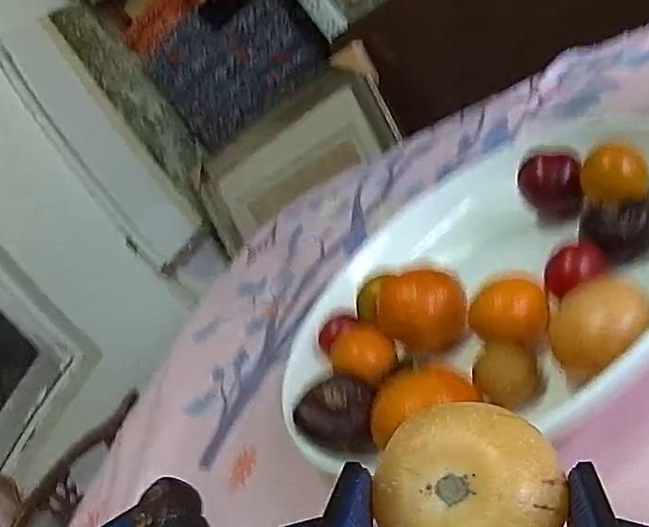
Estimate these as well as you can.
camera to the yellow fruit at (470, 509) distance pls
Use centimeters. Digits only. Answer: 9.7
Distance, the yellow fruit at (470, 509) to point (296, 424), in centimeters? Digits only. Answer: 18.2
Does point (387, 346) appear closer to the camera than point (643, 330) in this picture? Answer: no
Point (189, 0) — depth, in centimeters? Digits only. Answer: 150.1
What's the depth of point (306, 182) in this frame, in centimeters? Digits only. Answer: 141.9
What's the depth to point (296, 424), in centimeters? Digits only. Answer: 27.2
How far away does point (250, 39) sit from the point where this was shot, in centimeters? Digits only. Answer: 144.2
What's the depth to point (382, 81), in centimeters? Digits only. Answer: 124.0
